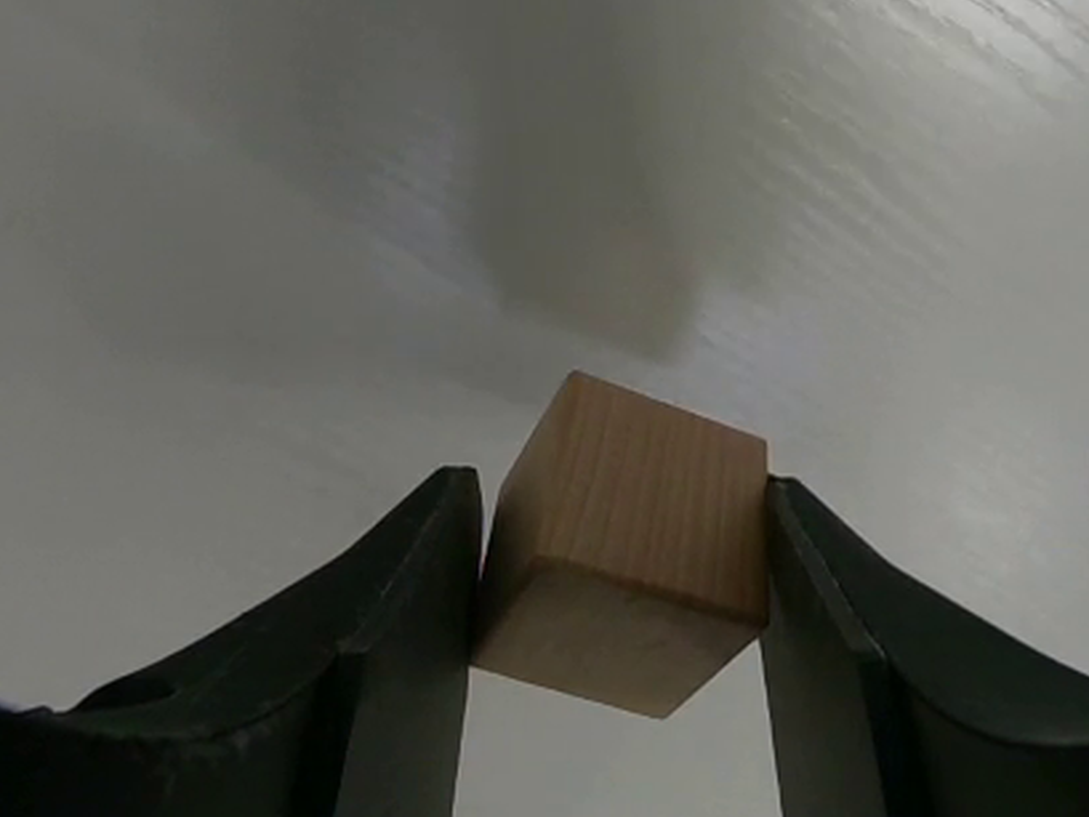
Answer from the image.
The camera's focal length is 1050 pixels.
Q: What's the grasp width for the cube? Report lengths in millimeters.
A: 37 mm.
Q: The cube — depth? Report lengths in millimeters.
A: 122 mm.
